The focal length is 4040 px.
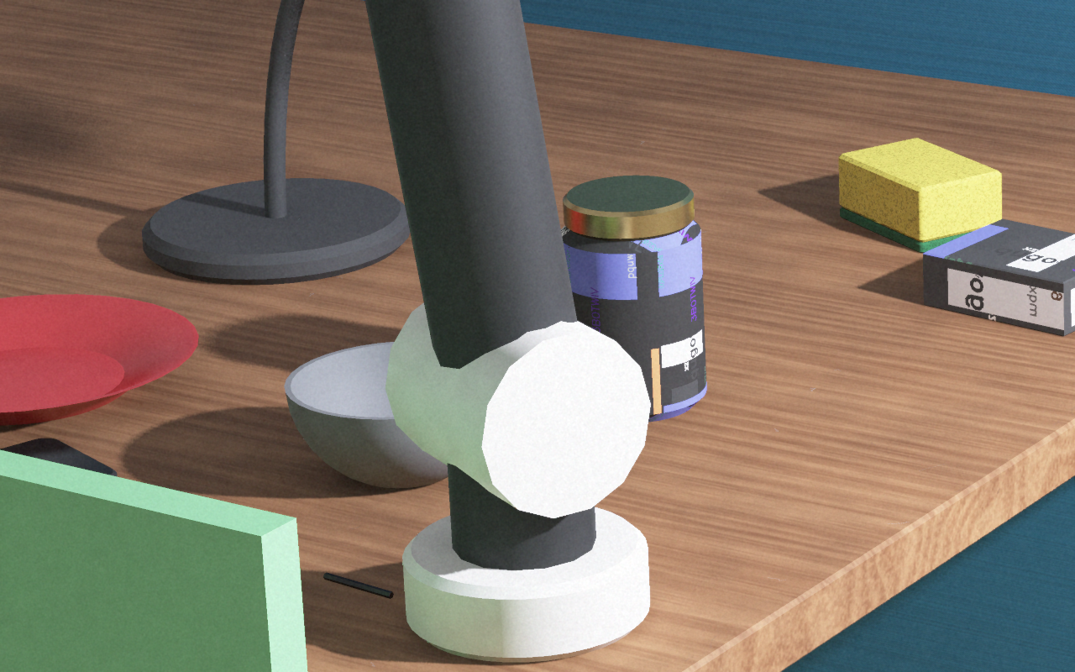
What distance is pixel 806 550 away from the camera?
1839mm

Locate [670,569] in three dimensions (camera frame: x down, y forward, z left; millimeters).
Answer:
(105, 1826, -60)

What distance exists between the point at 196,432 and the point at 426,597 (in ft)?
1.026

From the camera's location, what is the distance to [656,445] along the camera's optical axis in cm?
197.5

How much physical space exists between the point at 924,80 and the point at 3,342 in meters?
0.694

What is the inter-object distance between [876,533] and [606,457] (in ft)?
0.601

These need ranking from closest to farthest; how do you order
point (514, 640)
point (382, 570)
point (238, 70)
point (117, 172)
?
1. point (514, 640)
2. point (382, 570)
3. point (117, 172)
4. point (238, 70)

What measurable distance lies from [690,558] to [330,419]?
190 mm

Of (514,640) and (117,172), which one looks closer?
(514,640)

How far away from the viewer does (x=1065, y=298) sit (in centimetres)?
208.9

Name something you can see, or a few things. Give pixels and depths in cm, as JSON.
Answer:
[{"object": "box", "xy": [1006, 276], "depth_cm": 210.9}, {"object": "jar", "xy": [642, 280], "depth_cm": 197.6}]

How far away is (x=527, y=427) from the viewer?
1.702 m

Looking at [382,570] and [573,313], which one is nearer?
[573,313]

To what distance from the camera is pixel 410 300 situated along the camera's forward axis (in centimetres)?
220.4

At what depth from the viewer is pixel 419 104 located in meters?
1.668

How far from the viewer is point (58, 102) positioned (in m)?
2.618

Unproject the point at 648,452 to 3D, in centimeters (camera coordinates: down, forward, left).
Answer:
(5.7, 196.7, -5.4)

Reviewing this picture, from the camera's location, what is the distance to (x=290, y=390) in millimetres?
1938
